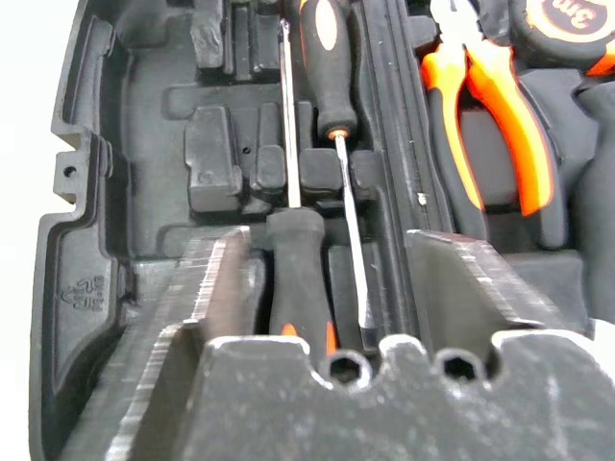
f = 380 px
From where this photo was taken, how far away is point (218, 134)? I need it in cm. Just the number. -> 16.8
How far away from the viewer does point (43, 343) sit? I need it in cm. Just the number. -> 13.4
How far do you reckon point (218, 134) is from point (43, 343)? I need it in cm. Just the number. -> 10.5
